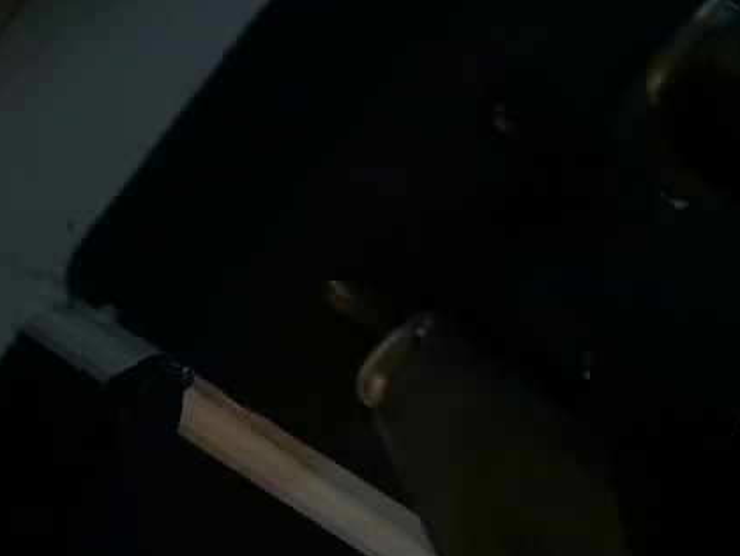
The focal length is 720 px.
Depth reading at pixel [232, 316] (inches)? 28 inches
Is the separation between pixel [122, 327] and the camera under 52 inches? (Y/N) Y
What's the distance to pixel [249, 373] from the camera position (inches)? 28 inches
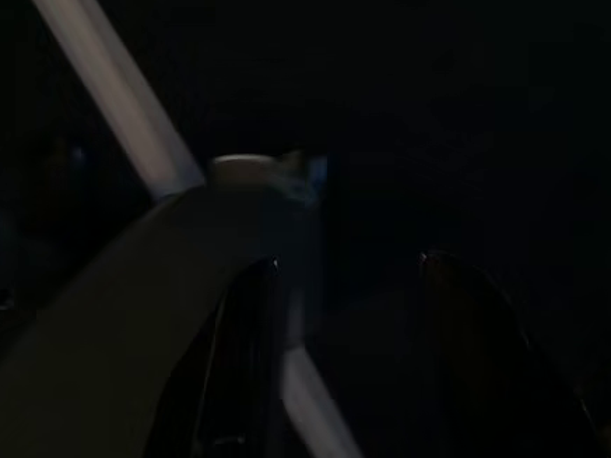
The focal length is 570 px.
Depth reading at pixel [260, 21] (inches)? 25 inches
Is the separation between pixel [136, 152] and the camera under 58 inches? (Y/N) Y
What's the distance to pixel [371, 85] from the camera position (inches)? 25 inches
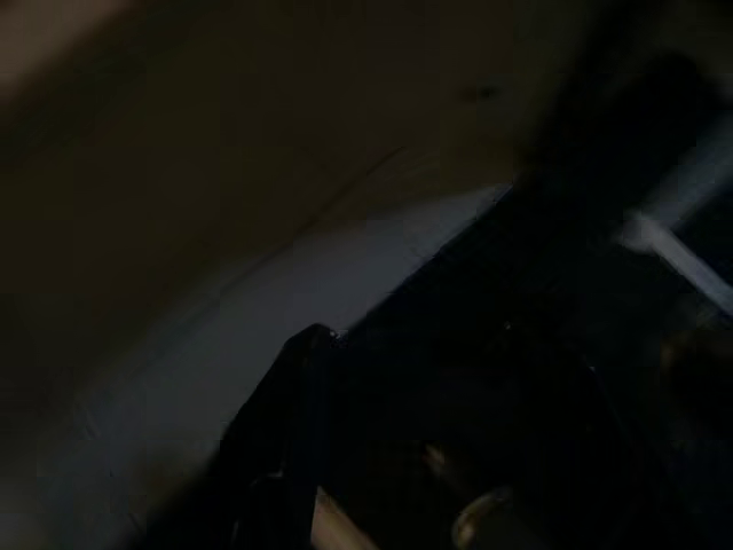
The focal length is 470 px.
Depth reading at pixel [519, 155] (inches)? 32 inches
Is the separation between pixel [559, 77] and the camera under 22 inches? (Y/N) N
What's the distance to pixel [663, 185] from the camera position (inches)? 31 inches
